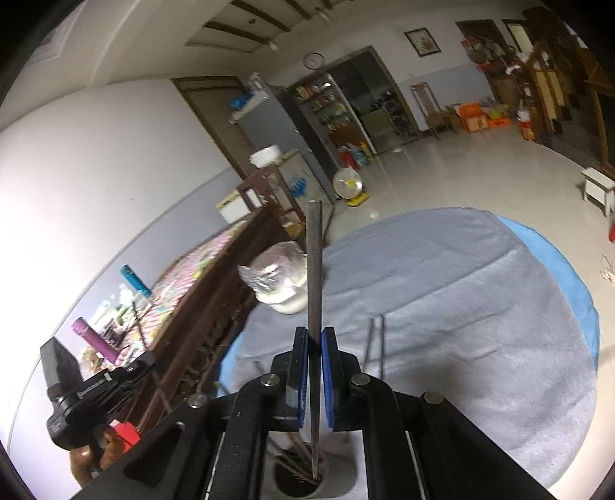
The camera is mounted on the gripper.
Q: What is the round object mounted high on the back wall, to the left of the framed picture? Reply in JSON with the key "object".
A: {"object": "wall clock"}
Q: At what distance from the camera does the surface at (149, 241) appear? Use cm. A rough figure will do. Don't use digits.
A: one hundred forty centimetres
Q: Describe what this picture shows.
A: A dark gripper reaches over a table covered with a grey cloth, with thin sticks standing in a container below it and a tiled room with furniture, a doorway and stairs in the background.
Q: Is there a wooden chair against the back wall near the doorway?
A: Yes, a wooden chair stands by the back wall next to the doorway.
